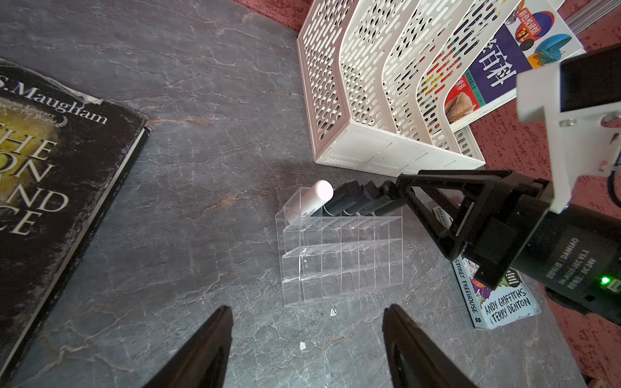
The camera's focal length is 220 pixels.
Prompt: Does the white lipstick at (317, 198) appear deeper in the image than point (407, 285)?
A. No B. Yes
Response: A. No

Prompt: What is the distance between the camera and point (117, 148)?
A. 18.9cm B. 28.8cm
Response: A. 18.9cm

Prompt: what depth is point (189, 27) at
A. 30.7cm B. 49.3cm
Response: A. 30.7cm

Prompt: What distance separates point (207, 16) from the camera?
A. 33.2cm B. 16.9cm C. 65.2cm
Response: A. 33.2cm

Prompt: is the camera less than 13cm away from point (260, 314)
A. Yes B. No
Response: B. No

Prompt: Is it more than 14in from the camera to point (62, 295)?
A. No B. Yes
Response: A. No

